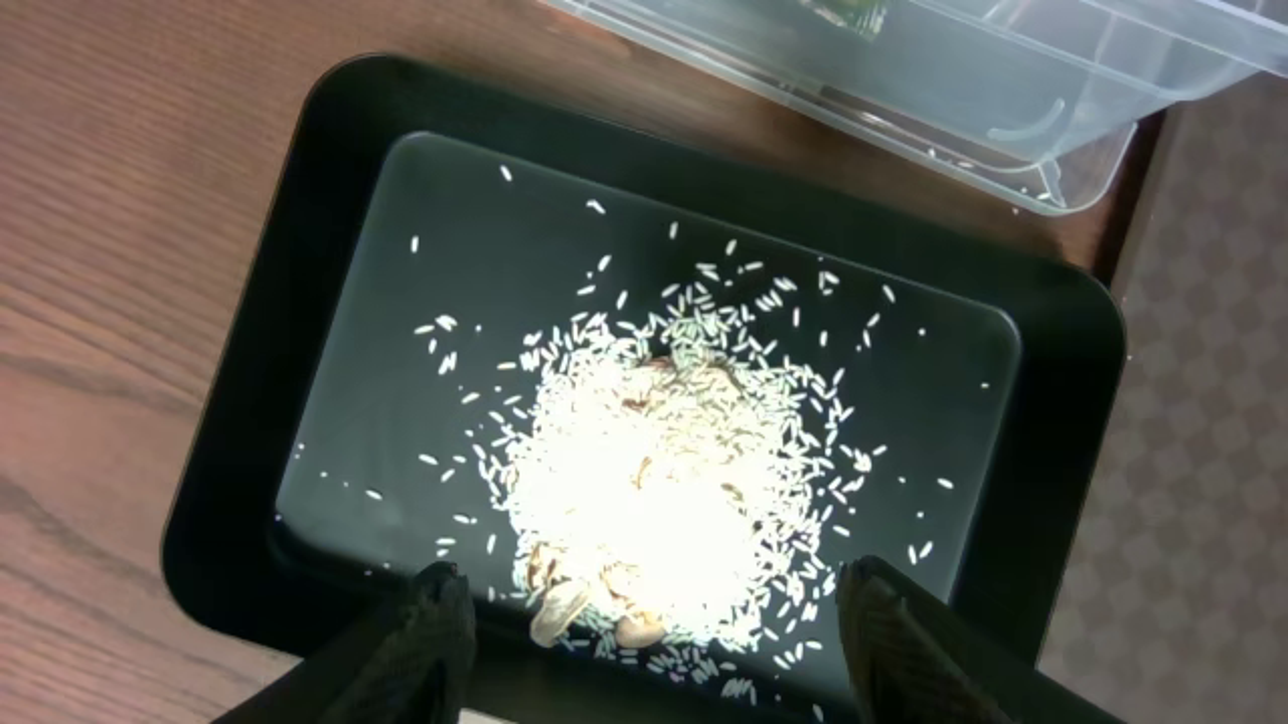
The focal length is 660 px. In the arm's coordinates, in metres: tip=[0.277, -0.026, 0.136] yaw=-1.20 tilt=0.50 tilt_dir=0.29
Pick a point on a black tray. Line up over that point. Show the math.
Black tray: pixel (409, 133)
Spot straight below the gripper: (629, 475)
Error right in the image ≈ -0.081 m
Error up in the image ≈ 0.124 m
Image right, in the arm's axes = (cos(yaw), sin(yaw)) = (cos(-1.20), sin(-1.20)) = (0.362, -0.932)
Image up, in the arm's axes = (-sin(yaw), cos(yaw)) = (0.932, 0.362)
Move = error right × image right + error up × image up = -0.081 × (0.362, -0.932) + 0.124 × (0.932, 0.362) = (0.086, 0.120) m
Target = tip + move = (0.277, -0.026) + (0.086, 0.120) = (0.363, 0.094) m
Length of the move = √(0.086² + 0.120²) = 0.148 m
Lined up already (within 0.02 m)? 0.148 ≥ 0.02, so no
